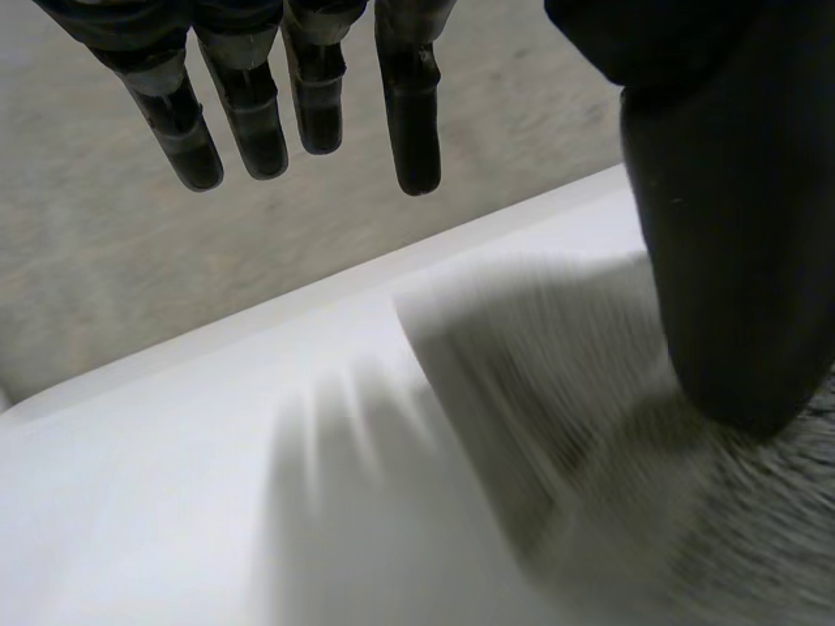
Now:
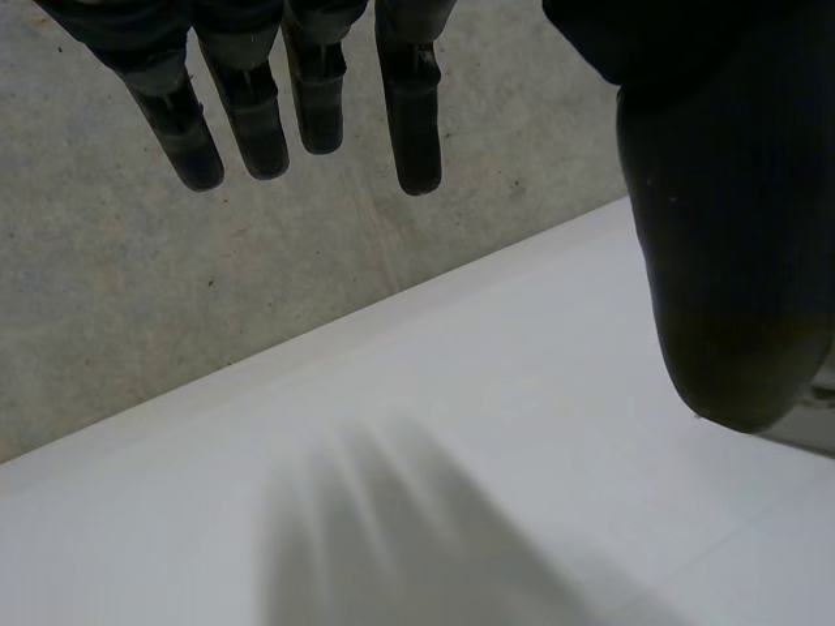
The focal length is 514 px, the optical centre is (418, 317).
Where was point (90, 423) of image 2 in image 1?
[157, 341]
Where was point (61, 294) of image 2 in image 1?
[130, 214]
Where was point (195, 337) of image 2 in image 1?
[255, 262]
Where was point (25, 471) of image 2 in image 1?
[100, 380]
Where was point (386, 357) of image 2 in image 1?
[445, 287]
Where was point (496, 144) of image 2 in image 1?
[574, 65]
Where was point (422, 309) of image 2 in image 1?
[484, 241]
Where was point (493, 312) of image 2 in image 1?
[561, 244]
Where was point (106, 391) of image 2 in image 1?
[171, 312]
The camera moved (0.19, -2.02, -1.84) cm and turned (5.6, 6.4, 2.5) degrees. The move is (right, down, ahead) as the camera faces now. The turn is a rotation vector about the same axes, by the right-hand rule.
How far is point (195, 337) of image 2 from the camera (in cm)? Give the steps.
Same point in image 1: (255, 262)
Lens distortion: small
Corrected for the turn = (255, 262) rotated by (-5.6, -6.4, -2.5) degrees = (189, 320)
Parallax in y = 320 - 337 = -17 px
Pixels from centre = 320 - 317 = 3 px
Depth = (focal length * move down - pixels from centre * move ahead) / parallax = (514 * (-2.02) - 3 * (-1.84)) / (-17) = (-1038.28 - (-5.52)) / (-17) = -1032.76 / (-17) = 60.8 cm
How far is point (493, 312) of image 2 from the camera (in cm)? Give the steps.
Same point in image 1: (561, 244)
Lens distortion: small
Corrected for the turn = (561, 244) rotated by (-5.6, -6.4, -2.5) degrees = (498, 291)
Parallax in y = 291 - 312 = -21 px
Pixels from centre = 291 - 317 = -26 px
Depth = (focal length * move down - pixels from centre * move ahead) / parallax = (514 * (-2.02) - (-26) * (-1.84)) / (-21) = (-1038.28 - 47.84) / (-21) = -1086.12 / (-21) = 51.7 cm
